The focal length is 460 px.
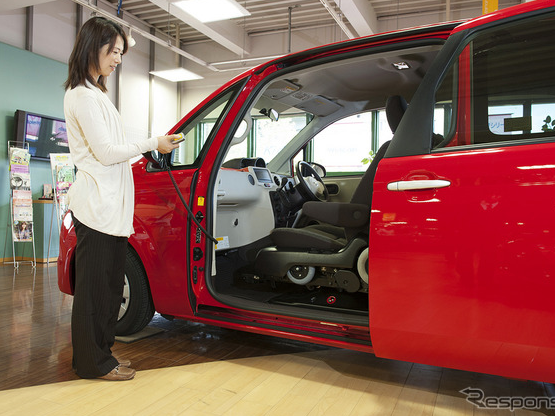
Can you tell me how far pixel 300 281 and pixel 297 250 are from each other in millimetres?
183

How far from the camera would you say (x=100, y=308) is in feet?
6.66

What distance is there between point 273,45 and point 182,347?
325 inches

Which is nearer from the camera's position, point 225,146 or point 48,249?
point 225,146

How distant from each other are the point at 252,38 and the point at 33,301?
765 cm

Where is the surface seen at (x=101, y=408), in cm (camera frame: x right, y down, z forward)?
(-68, 78, 177)

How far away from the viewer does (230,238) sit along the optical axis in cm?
291

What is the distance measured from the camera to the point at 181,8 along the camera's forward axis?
625cm

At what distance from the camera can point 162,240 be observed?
239cm

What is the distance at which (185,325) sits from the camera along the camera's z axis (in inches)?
118

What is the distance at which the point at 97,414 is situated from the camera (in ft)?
5.64

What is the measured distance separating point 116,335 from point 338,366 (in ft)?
4.19

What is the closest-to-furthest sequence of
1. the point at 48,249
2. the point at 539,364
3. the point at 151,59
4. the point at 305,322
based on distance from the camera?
the point at 539,364, the point at 305,322, the point at 48,249, the point at 151,59

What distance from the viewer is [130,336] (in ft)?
8.75

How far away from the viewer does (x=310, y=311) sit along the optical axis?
2.10 metres

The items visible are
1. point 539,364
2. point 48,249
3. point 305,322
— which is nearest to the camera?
point 539,364

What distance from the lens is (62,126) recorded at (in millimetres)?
7107

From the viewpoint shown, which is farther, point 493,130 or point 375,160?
point 375,160

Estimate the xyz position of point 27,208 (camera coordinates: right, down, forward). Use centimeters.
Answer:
(-343, 1, 625)

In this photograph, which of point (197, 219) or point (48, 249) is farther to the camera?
point (48, 249)

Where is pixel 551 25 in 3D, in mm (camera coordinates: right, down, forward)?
(893, -595, 1518)

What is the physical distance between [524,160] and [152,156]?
1.62 m

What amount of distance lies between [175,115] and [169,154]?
28.1 ft
